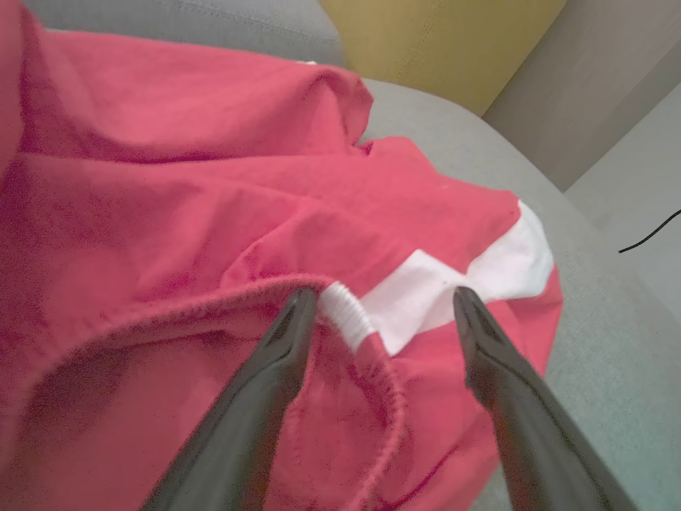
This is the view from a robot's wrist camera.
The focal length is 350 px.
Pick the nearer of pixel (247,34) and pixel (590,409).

pixel (590,409)

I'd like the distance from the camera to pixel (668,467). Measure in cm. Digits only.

19.4

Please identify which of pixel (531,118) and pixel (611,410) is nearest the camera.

pixel (611,410)

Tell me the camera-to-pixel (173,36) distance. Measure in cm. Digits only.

45.0

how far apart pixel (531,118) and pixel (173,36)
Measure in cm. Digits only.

61.7

